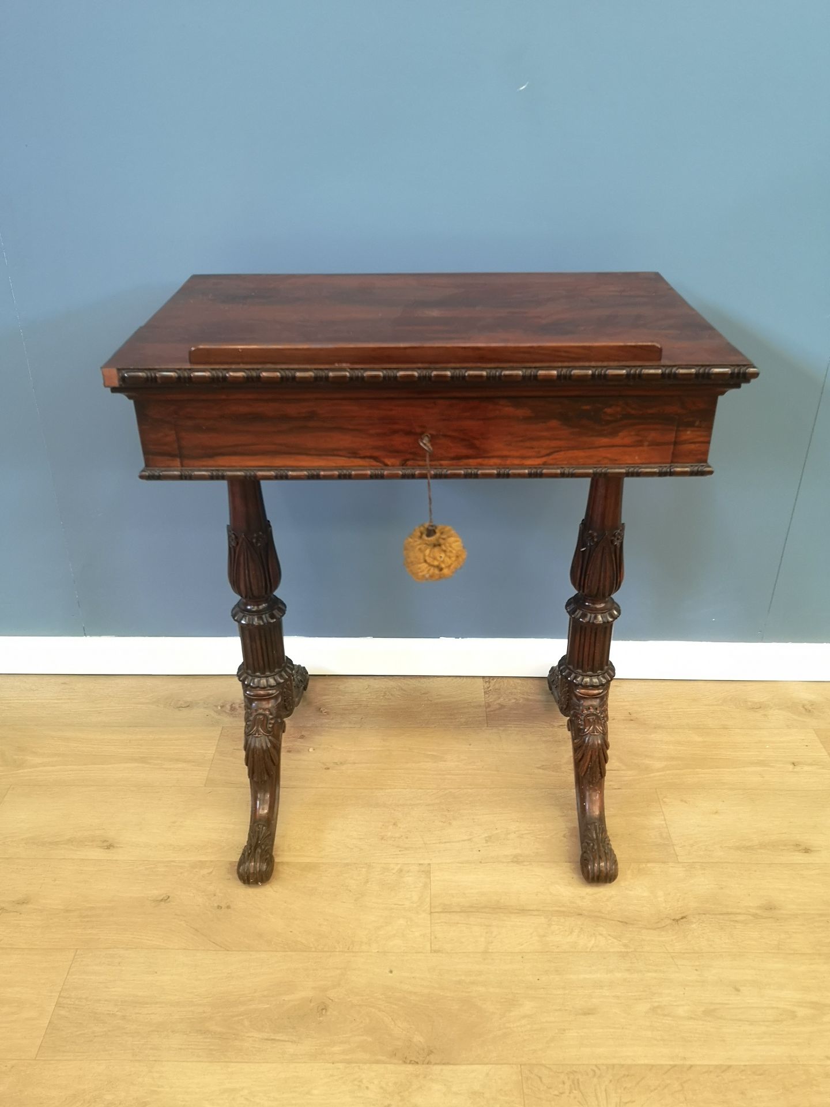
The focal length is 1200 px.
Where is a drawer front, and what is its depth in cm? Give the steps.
Location: (418, 416)
Endpoints: (144, 429), (710, 429)
Span in pixels = 710 − 144 = 566 px
True span ≈ 60.4 cm
Depth = focal length × true span ÷ span in pixels = 1200 × 60.4 ÷ 566 = 128.1 cm
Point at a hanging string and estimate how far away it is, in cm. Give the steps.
Location: (429, 452)
Endpoints: (426, 434), (430, 537)
Span in pixels = √((430 − 426)² + (537 − 434)²) = 103 px
True span ≈ 11.0 cm
Depth = focal length × true span ÷ span in pixels = 1200 × 11.0 ÷ 103 = 128.2 cm
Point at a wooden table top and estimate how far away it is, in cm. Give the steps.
Location: (426, 321)
Endpoints: (108, 361), (709, 326)
Span in pixels = √((709 − 108)² + (361 − 326)²) = 602 px
True span ≈ 65.9 cm
Depth = focal length × true span ÷ span in pixels = 1200 × 65.9 ÷ 602 = 131.4 cm
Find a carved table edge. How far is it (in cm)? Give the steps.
Location: (429, 374)
Endpoints: (106, 379), (757, 374)
Span in pixels = √((757 − 106)² + (379 − 374)²) = 651 px
True span ≈ 66.0 cm
Depth = focal length × true span ÷ span in pixels = 1200 × 66.0 ÷ 651 = 121.7 cm
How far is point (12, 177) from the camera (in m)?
1.554
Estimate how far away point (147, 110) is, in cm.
151.6
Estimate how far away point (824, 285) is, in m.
1.595
